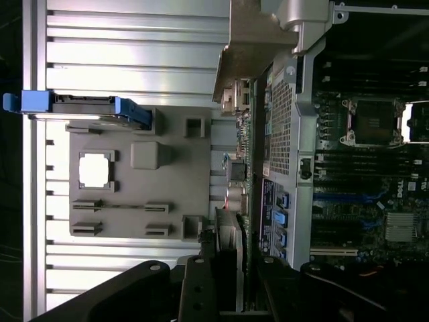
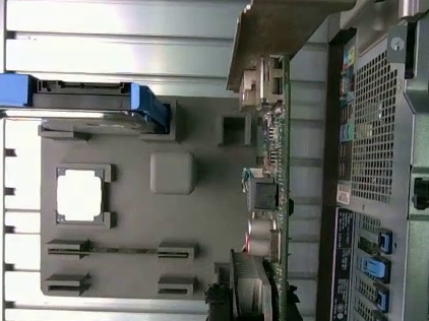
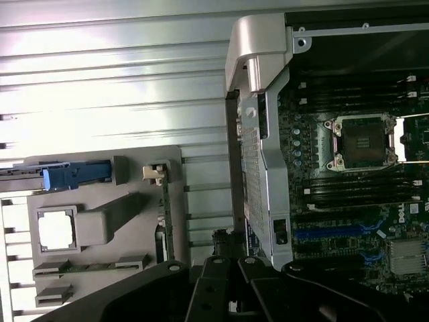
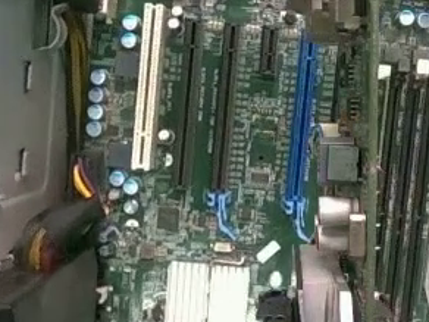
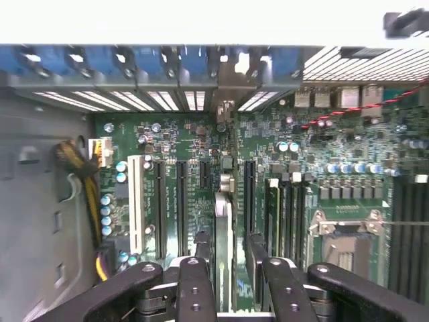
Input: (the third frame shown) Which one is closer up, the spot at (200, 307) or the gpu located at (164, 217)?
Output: spot at (200, 307)
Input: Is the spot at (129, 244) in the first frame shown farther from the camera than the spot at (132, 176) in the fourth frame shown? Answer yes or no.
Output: yes
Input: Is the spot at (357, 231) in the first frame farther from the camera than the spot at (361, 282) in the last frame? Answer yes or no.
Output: yes
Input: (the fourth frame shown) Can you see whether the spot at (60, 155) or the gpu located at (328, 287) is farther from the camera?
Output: spot at (60, 155)
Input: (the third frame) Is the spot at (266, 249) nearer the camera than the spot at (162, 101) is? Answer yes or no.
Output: yes
